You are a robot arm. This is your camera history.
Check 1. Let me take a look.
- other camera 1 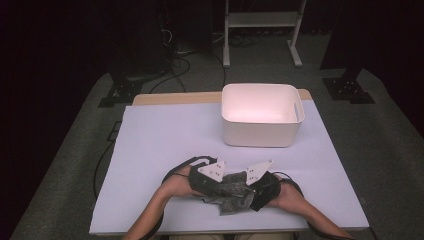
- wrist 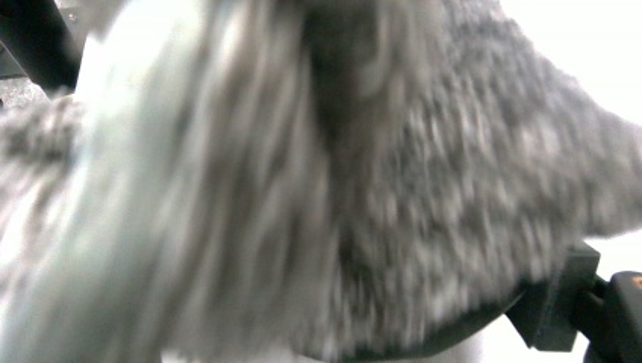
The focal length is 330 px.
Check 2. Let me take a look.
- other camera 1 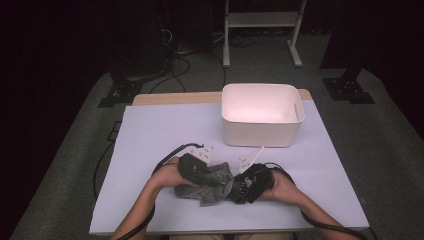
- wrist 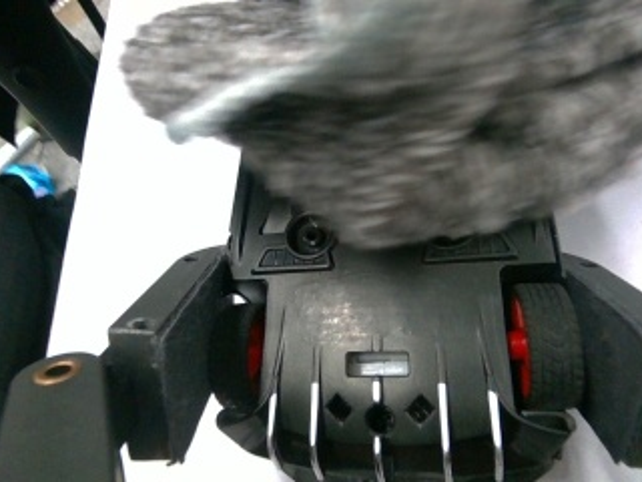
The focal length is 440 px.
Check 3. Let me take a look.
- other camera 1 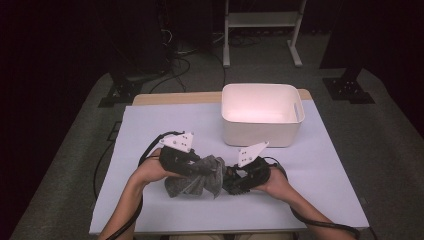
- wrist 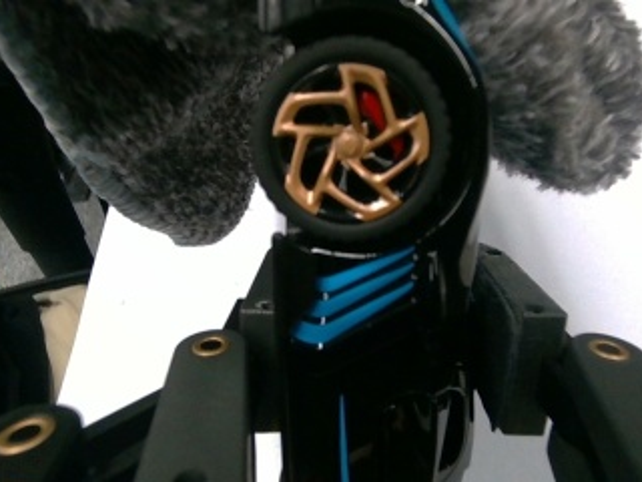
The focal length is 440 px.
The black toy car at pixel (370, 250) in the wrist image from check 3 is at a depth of 68 millimeters.
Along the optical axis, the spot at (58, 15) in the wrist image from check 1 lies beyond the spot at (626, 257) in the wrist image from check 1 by 244 millimeters.
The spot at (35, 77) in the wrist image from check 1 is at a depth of 384 millimeters.
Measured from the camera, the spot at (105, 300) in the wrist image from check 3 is 190 millimeters away.
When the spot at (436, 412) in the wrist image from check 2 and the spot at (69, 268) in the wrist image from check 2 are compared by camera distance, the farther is the spot at (69, 268) in the wrist image from check 2.
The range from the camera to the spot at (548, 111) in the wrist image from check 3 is 85 millimeters.
